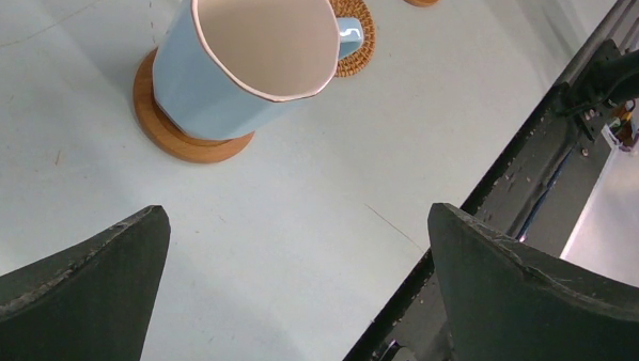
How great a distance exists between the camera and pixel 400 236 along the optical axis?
0.401m

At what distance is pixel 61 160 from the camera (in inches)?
10.39

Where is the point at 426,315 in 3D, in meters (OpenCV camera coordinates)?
(0.091, 0.114, 0.398)

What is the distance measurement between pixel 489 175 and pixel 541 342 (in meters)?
0.436

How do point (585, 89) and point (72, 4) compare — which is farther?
point (585, 89)

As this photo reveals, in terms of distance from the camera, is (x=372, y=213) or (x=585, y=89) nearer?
(x=372, y=213)

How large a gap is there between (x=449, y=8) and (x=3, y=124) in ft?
1.448

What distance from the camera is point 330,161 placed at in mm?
374

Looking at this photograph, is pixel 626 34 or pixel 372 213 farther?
pixel 626 34

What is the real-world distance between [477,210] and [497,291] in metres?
0.379

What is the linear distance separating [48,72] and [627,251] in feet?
2.242

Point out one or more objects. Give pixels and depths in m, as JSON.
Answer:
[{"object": "black rail", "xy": [529, 160], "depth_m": 0.527}, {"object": "light blue cup", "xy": [256, 43], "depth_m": 0.263}]

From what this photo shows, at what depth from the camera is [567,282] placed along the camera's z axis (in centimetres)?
8.5

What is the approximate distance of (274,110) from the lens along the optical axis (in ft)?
0.758

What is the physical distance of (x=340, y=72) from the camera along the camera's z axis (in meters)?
0.394

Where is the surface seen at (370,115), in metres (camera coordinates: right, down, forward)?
(0.045, -0.058, 0.408)

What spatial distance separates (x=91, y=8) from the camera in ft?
0.948

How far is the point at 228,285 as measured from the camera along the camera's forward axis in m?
0.308
